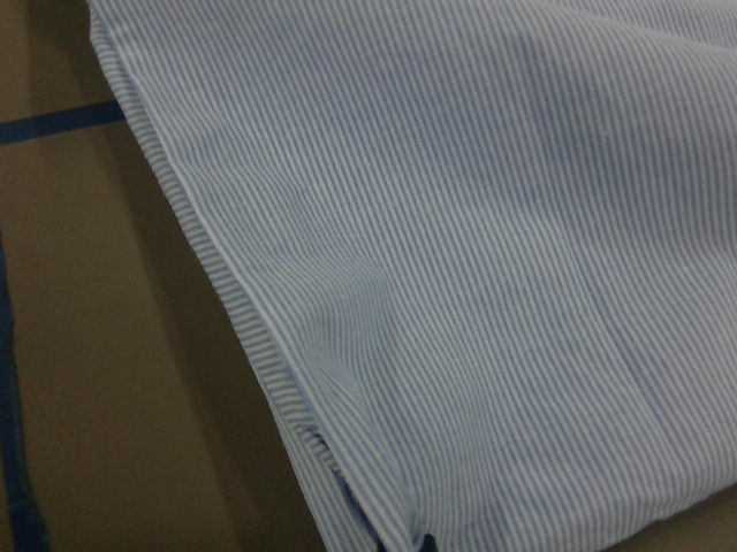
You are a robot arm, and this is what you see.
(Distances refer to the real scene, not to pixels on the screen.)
From the spot at <299, 81> to the spot at <116, 477> it is 0.150 metres.
Seen from the camera, the spot at <352, 85> lies at a depth of 0.200 metres.
The camera sees the spot at <487, 322> at a depth of 0.186 metres.
